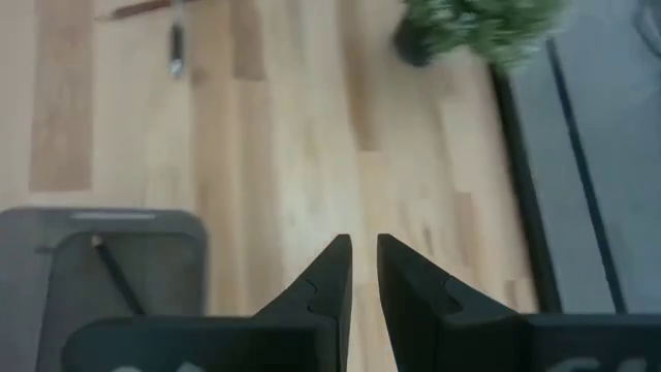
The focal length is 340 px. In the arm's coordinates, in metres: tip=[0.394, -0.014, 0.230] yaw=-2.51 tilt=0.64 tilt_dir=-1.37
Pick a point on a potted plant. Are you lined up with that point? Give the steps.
Potted plant: pixel (501, 27)
Going straight down, the gripper lands at: (268, 255)
Offset right in the image ≈ 0.187 m
Offset up in the image ≈ 0.204 m
Image right, in the arm's axes = (cos(yaw), sin(yaw)) = (cos(-2.51), sin(-2.51)) = (-0.807, -0.590)
Image up, in the arm's axes = (-sin(yaw), cos(yaw)) = (0.590, -0.807)
Move = offset right × image right + offset up × image up = 0.187 × (-0.807, -0.590) + 0.204 × (0.590, -0.807) = (-0.031, -0.275) m
Goal = tip + move = (0.394, -0.014) + (-0.031, -0.275) = (0.363, -0.289) m
Length of the move = √((-0.031)² + (-0.275)²) = 0.277 m
Lined up (within 0.02 m)? 0.277 ≥ 0.02, so no
